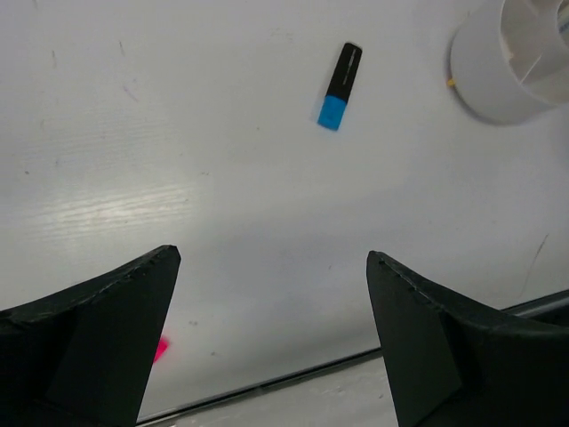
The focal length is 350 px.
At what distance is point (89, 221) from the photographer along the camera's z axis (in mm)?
347

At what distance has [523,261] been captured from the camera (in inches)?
18.86

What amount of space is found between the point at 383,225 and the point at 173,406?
31.1 cm

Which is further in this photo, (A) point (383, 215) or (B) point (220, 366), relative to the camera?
(A) point (383, 215)

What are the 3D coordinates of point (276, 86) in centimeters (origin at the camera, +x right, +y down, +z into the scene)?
(-1.0, -14.7, 39.6)

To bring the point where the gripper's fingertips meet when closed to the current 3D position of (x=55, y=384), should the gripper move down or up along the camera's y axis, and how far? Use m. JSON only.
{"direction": "down", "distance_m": 0.019}

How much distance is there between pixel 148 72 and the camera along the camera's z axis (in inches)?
14.25

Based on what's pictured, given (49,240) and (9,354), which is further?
(49,240)

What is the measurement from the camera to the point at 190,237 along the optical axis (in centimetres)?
37.1

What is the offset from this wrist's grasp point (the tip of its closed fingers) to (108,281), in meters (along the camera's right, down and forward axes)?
(-0.045, 0.002, -0.048)

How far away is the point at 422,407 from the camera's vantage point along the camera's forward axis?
3.44 inches

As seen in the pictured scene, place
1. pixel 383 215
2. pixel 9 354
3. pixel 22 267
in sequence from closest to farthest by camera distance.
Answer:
1. pixel 9 354
2. pixel 22 267
3. pixel 383 215

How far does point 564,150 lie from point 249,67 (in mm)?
463

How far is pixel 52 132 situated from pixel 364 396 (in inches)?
17.53

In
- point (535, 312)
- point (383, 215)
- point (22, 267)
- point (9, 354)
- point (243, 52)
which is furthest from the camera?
point (535, 312)

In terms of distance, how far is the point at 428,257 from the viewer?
442 millimetres

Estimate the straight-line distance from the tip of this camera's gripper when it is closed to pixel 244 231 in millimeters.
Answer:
239

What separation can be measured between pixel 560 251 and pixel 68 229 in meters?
0.630

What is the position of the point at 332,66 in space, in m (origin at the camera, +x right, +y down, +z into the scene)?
(0.057, -0.178, 0.413)

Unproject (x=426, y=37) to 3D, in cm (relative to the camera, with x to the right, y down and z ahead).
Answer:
(18.2, -23.0, 44.4)

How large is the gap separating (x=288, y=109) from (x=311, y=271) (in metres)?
0.187

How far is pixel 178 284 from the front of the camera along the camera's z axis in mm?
368

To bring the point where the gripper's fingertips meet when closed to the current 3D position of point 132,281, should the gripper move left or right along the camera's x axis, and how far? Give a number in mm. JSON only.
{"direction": "left", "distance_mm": 41}

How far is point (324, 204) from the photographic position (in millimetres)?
409

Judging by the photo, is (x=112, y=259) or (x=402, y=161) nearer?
(x=112, y=259)

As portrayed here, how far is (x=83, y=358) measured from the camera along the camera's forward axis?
3.24 inches

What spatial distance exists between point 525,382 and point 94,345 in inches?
3.64
